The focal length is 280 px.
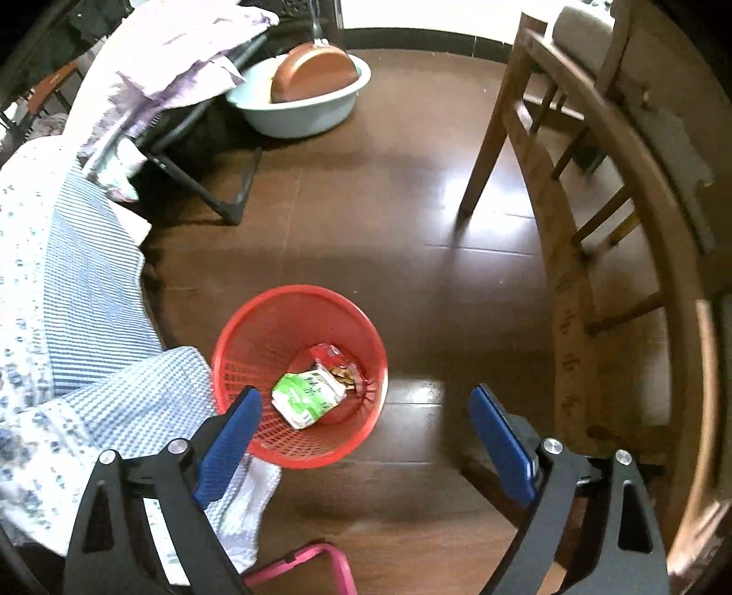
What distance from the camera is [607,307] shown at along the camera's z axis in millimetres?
154

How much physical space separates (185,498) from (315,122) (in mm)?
748

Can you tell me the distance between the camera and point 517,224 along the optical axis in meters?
0.54

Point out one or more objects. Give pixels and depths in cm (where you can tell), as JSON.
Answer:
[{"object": "blue-and-white patterned cloth", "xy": [69, 298]}, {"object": "green-and-white crumpled packet", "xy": [308, 396], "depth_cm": 39.7}, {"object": "dark brown wood floor", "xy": [366, 229], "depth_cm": 55.1}, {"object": "copper-coloured pan", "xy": [316, 71], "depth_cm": 48.0}, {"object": "round red plastic mesh bin", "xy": [256, 321]}, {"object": "red snack wrapper", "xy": [331, 358], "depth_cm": 42.5}]

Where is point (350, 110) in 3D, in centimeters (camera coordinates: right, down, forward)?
(-4.6, -55.7, 64.0)

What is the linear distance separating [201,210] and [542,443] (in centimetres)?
77.1

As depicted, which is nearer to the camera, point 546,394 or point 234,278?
point 546,394

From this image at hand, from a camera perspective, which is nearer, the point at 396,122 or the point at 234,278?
the point at 234,278

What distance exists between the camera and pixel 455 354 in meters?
0.47

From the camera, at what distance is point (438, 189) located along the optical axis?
1.887ft

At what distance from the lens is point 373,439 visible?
1.446 feet

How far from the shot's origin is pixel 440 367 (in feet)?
1.54

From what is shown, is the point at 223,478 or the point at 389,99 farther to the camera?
the point at 389,99

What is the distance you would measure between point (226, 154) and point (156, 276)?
39.3 centimetres

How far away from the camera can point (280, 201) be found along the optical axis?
58.5cm

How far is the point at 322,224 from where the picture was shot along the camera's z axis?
560mm

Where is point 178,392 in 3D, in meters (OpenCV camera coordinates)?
(-0.208, 0.089, 0.252)

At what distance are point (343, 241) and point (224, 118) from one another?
0.60 m
